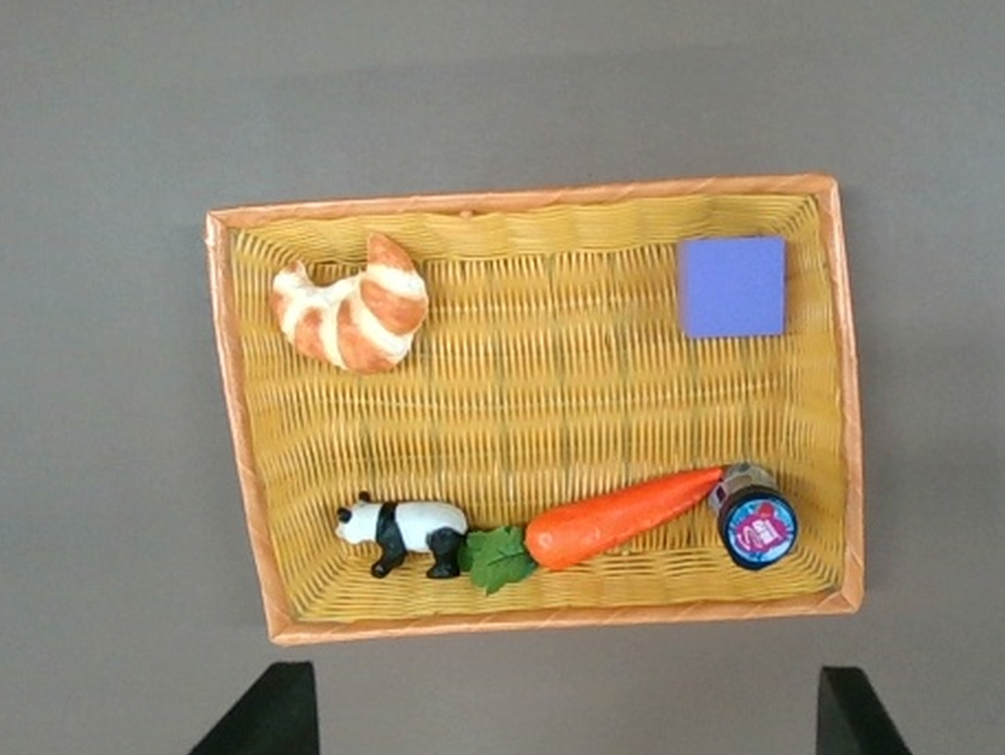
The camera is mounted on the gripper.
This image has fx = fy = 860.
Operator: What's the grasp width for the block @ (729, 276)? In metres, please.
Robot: approximately 0.065 meters
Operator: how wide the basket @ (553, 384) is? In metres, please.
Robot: approximately 0.280 meters
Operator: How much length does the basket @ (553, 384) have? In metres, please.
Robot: approximately 0.397 meters
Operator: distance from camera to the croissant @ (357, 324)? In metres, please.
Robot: approximately 0.547 meters
